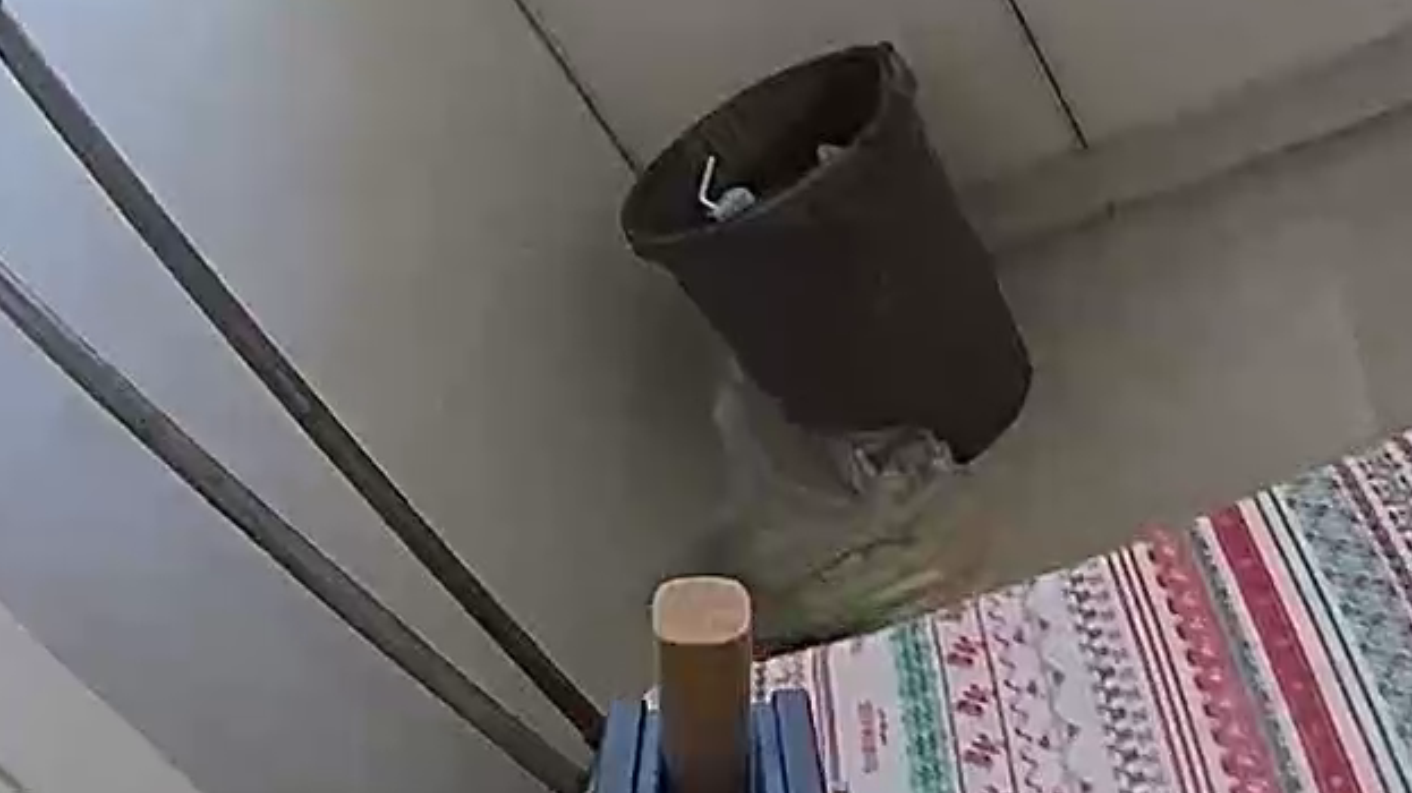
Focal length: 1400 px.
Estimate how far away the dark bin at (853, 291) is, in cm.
109.7
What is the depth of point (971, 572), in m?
1.05
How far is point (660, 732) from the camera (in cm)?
11.8
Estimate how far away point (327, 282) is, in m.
0.93
